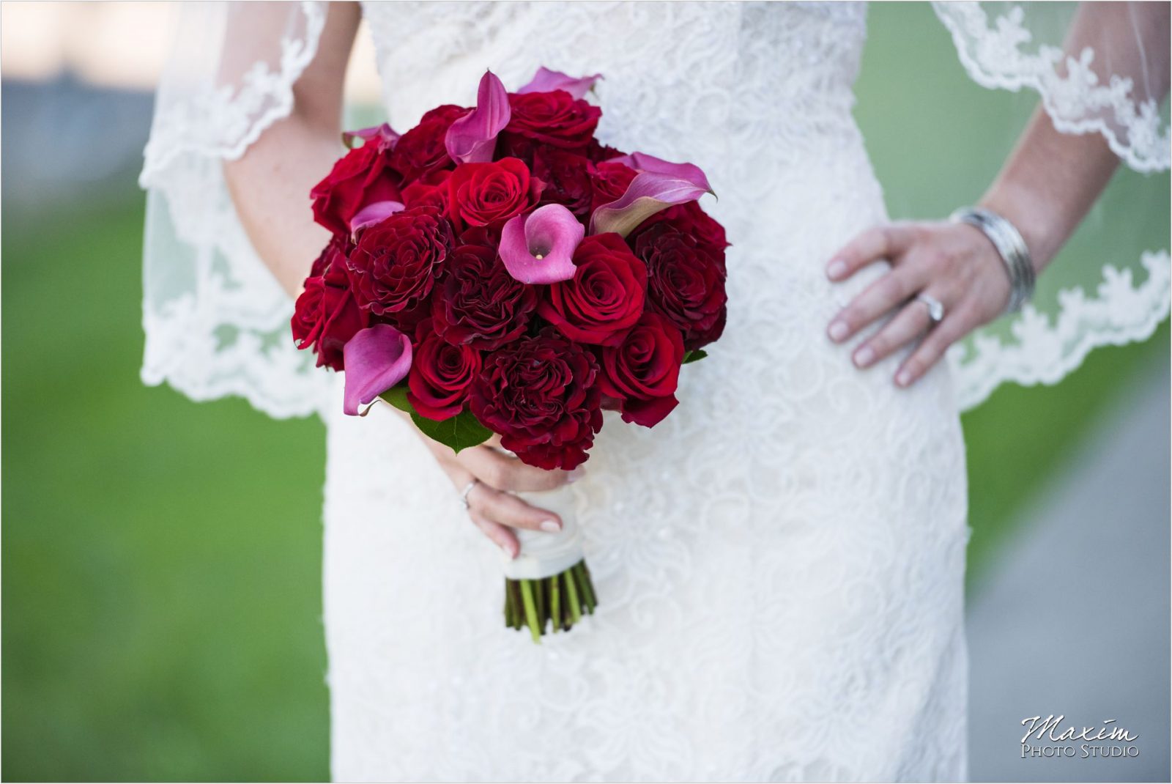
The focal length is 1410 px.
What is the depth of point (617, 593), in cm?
99.3
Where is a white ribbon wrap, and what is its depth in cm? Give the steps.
Location: (548, 543)
Opposite edges: (530, 579), (570, 486)
Span in pixels = √((570 − 530)² + (579 − 486)²) = 101 px
Physical span ≈ 6.7 cm
Distance = focal length × physical span / span in pixels = 1410 × 6.7 / 101 = 93.5 cm
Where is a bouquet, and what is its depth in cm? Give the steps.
Location: (513, 293)
Opposite edges: (456, 105), (597, 602)
Span in pixels = √((597 − 456)² + (602 − 105)²) = 517 px
Physical span ≈ 30.0 cm
Distance = focal length × physical span / span in pixels = 1410 × 30.0 / 517 = 81.8 cm
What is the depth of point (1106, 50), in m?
1.105
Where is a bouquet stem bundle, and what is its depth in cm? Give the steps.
Location: (550, 601)
Opposite edges: (505, 615), (593, 588)
Span in pixels = √((593 − 505)² + (615 − 588)²) = 92 px
Physical span ≈ 6.2 cm
Distance = focal length × physical span / span in pixels = 1410 × 6.2 / 92 = 95.0 cm
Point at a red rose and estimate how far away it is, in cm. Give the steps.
Location: (540, 400)
Opposite edges: (507, 346), (580, 463)
Span in pixels = √((580 − 507)² + (463 − 346)²) = 138 px
Physical span ≈ 7.8 cm
Distance = focal length × physical span / span in pixels = 1410 × 7.8 / 138 = 79.7 cm
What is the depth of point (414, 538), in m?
1.030
